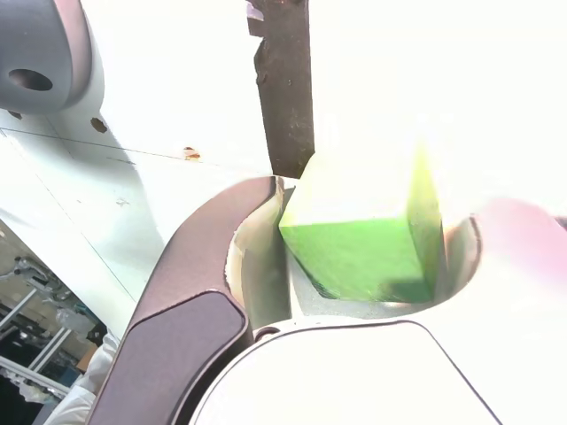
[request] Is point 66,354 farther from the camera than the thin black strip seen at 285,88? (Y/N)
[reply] Y
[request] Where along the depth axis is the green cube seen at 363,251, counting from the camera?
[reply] Somewhere near 10.1 centimeters.
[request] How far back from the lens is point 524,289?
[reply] Depth: 6.4 centimeters.
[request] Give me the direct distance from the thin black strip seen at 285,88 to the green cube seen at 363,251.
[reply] They're about 6.1 centimeters apart.
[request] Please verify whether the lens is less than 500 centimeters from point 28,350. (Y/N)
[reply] Y
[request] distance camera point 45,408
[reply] The camera is 300.6 centimeters from point 45,408.
